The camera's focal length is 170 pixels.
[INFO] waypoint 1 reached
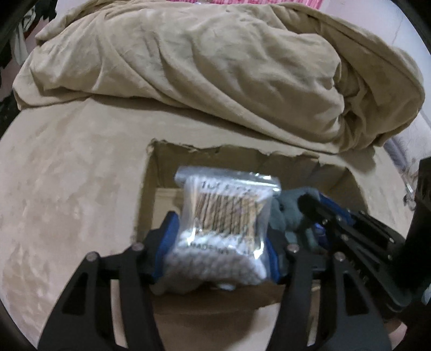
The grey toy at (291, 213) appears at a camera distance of 140 millimeters.
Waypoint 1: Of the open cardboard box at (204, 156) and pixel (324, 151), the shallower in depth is the open cardboard box at (204, 156).
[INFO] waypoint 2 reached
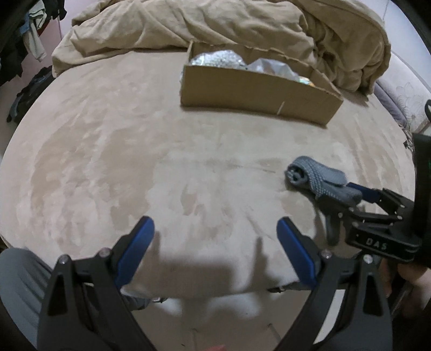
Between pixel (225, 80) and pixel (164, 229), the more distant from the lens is pixel (225, 80).
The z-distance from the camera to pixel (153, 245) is 135 millimeters.
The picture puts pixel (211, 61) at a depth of 189 millimeters.
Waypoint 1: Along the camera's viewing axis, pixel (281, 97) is 220 millimeters out.
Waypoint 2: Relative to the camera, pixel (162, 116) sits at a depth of 201 millimeters.
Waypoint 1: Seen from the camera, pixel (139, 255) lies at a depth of 66 millimeters.
